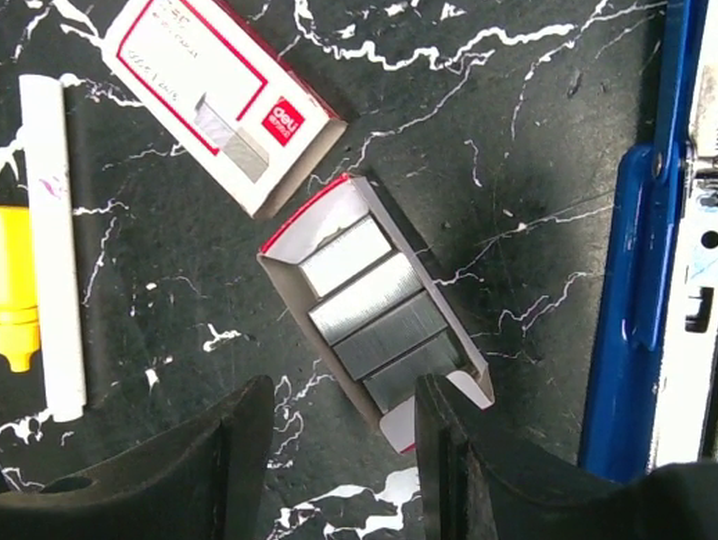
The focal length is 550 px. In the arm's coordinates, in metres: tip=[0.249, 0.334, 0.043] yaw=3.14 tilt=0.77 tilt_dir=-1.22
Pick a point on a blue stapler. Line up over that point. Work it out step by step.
Blue stapler: pixel (697, 192)
Spot straight below the gripper: (362, 369)
Error right in the image: about 0.081 m
Error up in the image: about 0.050 m
Image right, in the arm's axes = (cos(yaw), sin(yaw)) = (cos(3.14), sin(3.14)) = (-1.000, 0.002)
Image up, in the arm's axes = (-sin(yaw), cos(yaw)) = (-0.002, -1.000)
Move = error right * image right + error up * image up = 0.081 * (-1.000, 0.002) + 0.050 * (-0.002, -1.000) = (-0.081, -0.050) m
Target = tip + move = (0.249, 0.334) + (-0.081, -0.050) = (0.168, 0.284) m
Distance to move = sqrt((-0.081)^2 + (-0.050)^2) = 0.095 m
Already lined up (within 0.02 m)? 0.095 >= 0.02, so no
